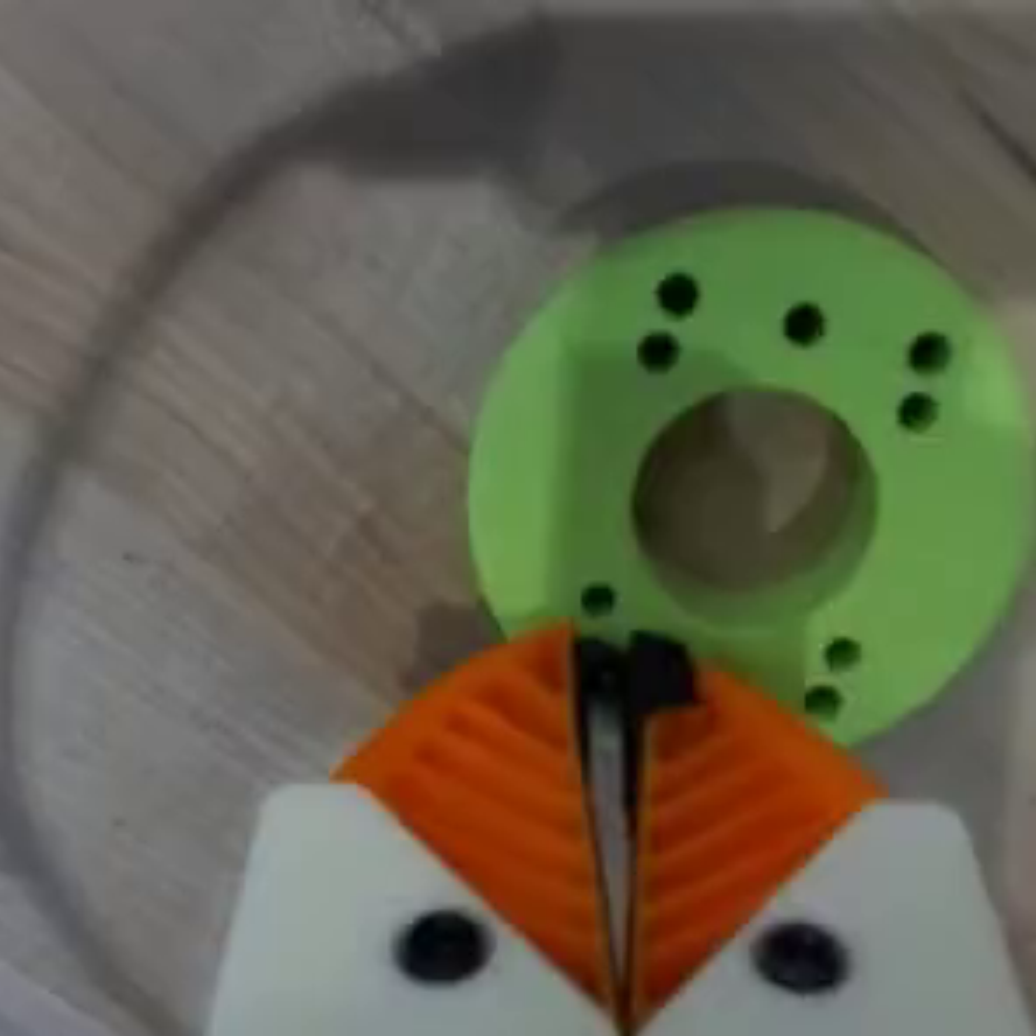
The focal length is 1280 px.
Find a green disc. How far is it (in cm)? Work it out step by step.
Pixel: (747, 299)
Edge pixels: (502, 368), (1034, 543)
Span in pixels = √((1034 - 502)² + (543 - 368)²) = 560 px
Actual span ≈ 8.5 cm
Distance = focal length · actual span / span in pixels = 1280 · 8.5 / 560 = 19.4 cm
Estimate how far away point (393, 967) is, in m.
0.136
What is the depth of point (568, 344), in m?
0.188
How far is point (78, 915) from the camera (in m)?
0.240
